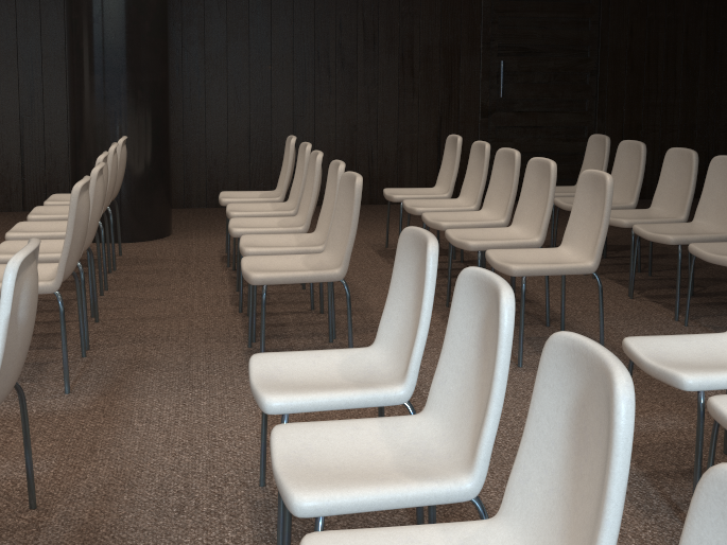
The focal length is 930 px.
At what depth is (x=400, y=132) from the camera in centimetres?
936

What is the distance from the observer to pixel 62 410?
3856 millimetres

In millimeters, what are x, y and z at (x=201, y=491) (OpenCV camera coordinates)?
(-535, 717, 3159)

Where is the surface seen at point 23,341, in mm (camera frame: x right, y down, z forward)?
(-931, 187, 2593)

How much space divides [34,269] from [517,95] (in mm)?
7578

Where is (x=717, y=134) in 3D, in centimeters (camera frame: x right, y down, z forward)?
(388, -151, 1004)

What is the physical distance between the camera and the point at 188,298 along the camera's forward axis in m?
5.66

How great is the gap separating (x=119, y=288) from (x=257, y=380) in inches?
129

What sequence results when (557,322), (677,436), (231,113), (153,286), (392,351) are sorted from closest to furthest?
(392,351), (677,436), (557,322), (153,286), (231,113)

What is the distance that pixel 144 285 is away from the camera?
5.97 m

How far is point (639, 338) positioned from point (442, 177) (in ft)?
13.1

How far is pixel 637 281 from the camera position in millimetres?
6195

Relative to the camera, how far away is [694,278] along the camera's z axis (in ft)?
20.7

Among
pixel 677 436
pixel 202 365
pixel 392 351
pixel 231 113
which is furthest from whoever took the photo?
pixel 231 113

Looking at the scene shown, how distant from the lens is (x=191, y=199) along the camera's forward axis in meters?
9.11

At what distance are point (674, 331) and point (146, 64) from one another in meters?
4.41

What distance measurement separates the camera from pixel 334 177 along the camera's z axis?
5030mm

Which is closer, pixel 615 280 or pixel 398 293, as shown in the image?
pixel 398 293

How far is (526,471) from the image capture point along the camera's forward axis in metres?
1.91

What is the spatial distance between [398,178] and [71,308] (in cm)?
468

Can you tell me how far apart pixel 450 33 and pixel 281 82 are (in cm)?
179

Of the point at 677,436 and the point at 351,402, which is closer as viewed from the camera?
the point at 351,402

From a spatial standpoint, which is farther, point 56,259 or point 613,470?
point 56,259
